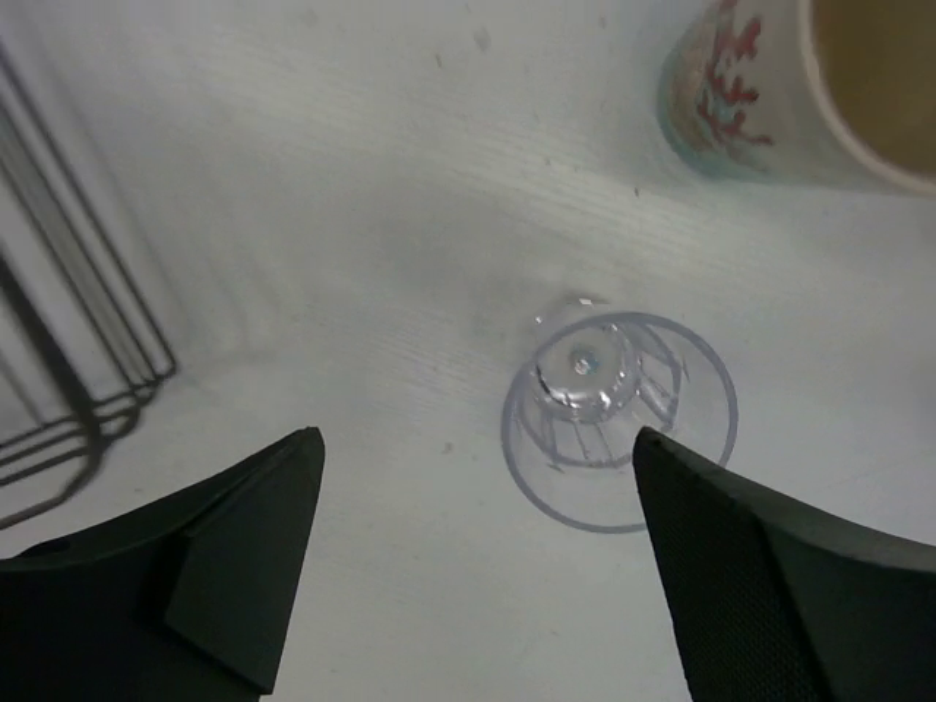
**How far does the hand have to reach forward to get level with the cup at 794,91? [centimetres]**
6.1 centimeters.

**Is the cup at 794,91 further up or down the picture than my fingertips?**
Up.

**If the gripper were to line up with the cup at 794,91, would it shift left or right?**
Right.

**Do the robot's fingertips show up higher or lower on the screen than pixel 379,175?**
Lower.

